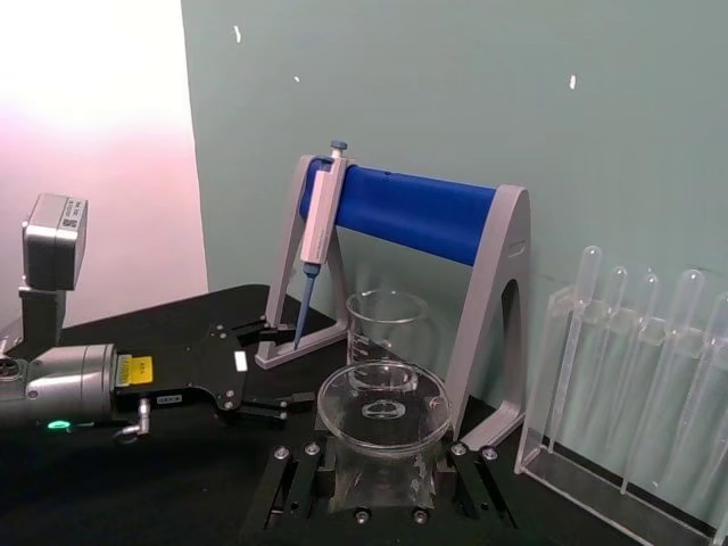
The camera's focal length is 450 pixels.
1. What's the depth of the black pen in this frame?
Can't see any black pen
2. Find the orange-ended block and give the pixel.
Not in frame
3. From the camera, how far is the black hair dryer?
Can't see any black hair dryer
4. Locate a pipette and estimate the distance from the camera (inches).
320,239, 19.8 inches
